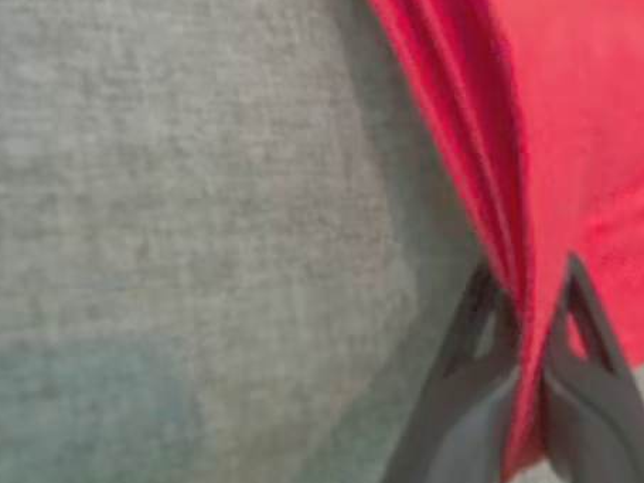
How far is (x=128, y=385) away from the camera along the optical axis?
0.296ft

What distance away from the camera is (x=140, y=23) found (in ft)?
0.31

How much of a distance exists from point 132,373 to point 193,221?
2.0cm

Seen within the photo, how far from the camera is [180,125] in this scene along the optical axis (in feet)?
0.31

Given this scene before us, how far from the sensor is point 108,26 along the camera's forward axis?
0.307ft

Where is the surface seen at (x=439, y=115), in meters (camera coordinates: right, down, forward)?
(0.017, -0.019, 0.102)

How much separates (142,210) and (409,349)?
0.133 feet

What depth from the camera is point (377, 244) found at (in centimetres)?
10.2

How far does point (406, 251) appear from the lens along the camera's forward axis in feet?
0.34

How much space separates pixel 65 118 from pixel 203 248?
22 millimetres

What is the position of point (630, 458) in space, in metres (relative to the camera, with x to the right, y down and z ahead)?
(0.031, 0.022, 0.066)

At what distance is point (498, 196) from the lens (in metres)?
0.10

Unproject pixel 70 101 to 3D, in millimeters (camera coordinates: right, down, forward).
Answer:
(-29, -17, 91)

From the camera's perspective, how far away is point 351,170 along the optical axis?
0.10 meters

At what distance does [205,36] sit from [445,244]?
0.04 m

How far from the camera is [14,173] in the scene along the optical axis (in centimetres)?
8.9

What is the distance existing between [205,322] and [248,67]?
1.36 inches
